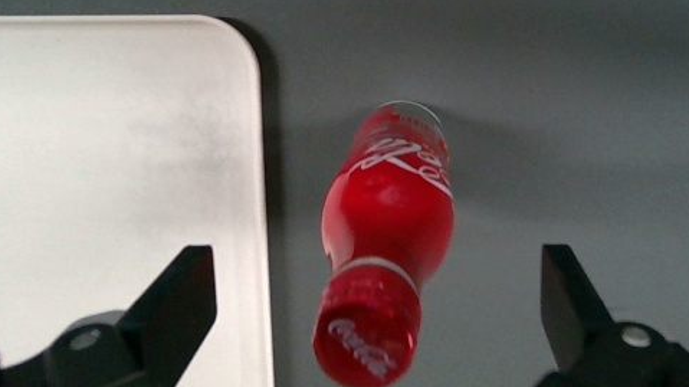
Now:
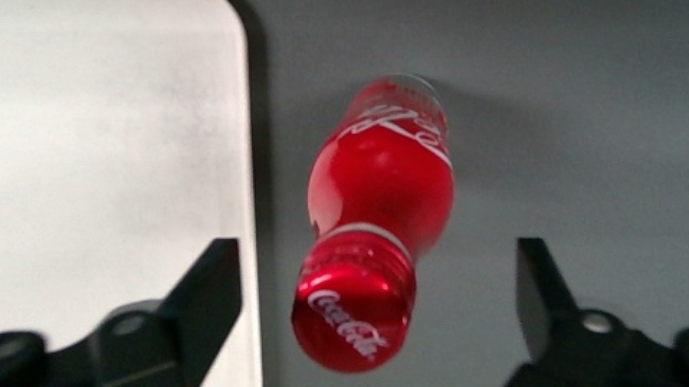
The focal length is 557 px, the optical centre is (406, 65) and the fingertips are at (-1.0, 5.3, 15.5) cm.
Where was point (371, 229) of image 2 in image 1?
[380, 263]
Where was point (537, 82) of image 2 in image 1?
[532, 108]
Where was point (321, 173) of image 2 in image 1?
[333, 206]
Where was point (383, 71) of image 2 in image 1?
[387, 98]
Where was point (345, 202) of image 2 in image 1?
[357, 237]
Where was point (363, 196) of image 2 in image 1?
[372, 231]
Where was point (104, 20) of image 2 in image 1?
[125, 52]
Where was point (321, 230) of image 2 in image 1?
[335, 262]
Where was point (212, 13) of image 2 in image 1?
[226, 46]
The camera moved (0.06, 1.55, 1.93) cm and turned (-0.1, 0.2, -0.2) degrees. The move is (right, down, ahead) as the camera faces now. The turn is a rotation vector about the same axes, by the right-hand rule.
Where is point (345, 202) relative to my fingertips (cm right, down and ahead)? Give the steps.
Match in image 1: (357, 237)
Lens distortion: small
With the camera's turn undone = (357, 237) rotated by (0.1, -0.2, 0.2) degrees = (354, 236)
Parallax in y = 236 - 202 = 34 px
Pixels from centre = 236 - 65 = 171 px
Depth = (focal length * move down - pixels from centre * move ahead) / parallax = (557 * 1.55 - 171 * 1.93) / 34 = (863.35 - 330.03) / 34 = 533.32 / 34 = 15.7 cm
Right of the camera = (x - centre x) * depth / focal length = (345 - 406) * 15.7 / 557 = -1.7 cm
Down from the camera = (y - centre y) * depth / focal length = (202 - 65) * 15.7 / 557 = 3.9 cm
From the fingertips = (right, down, depth) - fingertips = (-1.7, 3.9, 15.7) - (-1.0, 5.3, 15.5) = (-0.7, -1.4, 0.2) cm
Between the fingers? maybe
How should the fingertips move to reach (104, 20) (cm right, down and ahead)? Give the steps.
Match in image 1: (125, 52)
Lens distortion: small
With the camera's turn undone = (125, 52) rotated by (0.1, -0.2, 0.2) degrees = (123, 50)
Parallax in y = 50 - 20 = 30 px
Pixels from centre = 50 - 65 = -15 px
Depth = (focal length * move down - pixels from centre * move ahead) / parallax = (557 * 1.55 - (-15) * 1.93) / 30 = (863.35 - (-28.95)) / 30 = 892.3 / 30 = 29.7 cm
Right of the camera: about -16.3 cm
Down from the camera: about -2.4 cm
From the fingertips = (right, down, depth) - fingertips = (-16.3, -2.4, 29.7) - (-1.0, 5.3, 15.5) = (-15.3, -7.7, 14.2) cm
Between the fingers? no
